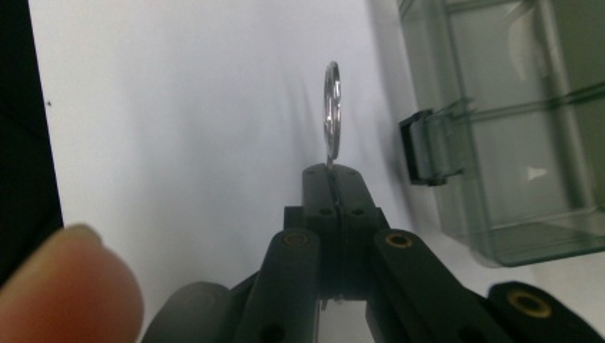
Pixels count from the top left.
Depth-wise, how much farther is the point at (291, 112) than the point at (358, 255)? 6.1 centimeters
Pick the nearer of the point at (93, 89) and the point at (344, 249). the point at (344, 249)
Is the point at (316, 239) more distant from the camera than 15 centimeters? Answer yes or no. no
